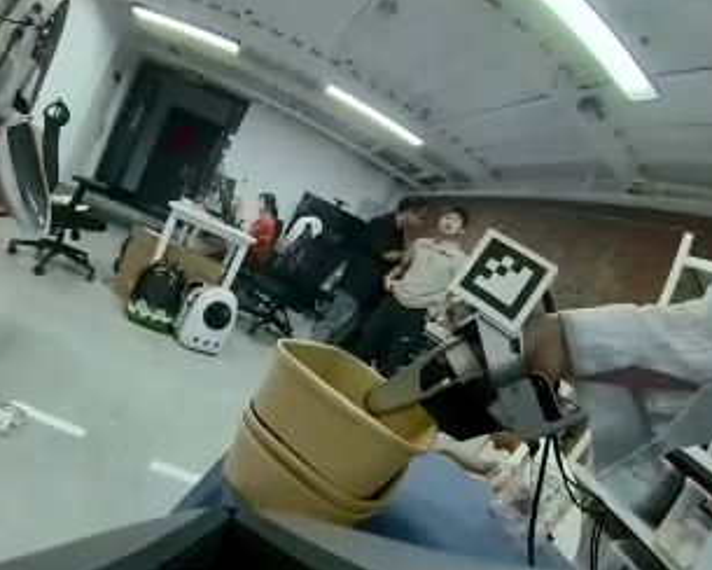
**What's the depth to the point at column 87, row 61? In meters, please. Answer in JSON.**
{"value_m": 2.84}

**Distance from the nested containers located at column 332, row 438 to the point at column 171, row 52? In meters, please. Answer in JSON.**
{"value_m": 5.31}

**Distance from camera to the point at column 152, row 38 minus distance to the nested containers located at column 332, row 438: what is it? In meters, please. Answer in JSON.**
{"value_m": 3.56}

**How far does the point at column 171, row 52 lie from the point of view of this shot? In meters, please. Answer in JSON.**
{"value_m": 3.85}

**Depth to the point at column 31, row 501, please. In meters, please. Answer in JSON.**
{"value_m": 0.50}

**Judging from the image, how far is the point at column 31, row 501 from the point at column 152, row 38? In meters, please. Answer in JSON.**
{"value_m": 5.33}

